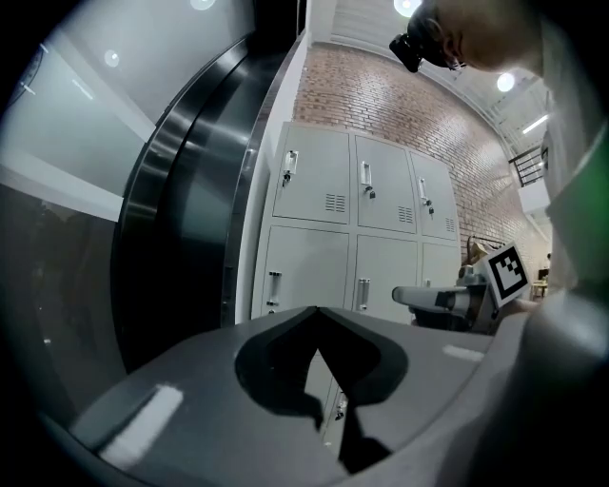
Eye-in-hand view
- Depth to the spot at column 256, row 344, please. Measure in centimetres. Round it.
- 6 cm.
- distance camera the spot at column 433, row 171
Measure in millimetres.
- 528 mm.
